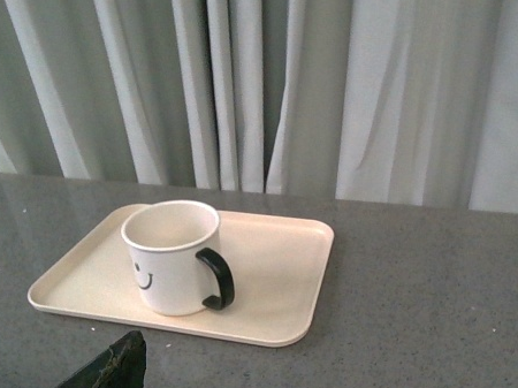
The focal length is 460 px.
Along the approach direction, how far must the gripper still advance to reach the mug @ x=172, y=237 (meters)?
Answer:
Roughly 0.354 metres.
Q: lateral offset of the mug @ x=172, y=237 from the end effector's fingertips. I need it in meters.
Answer:
I'd say 0.145 metres to the left.
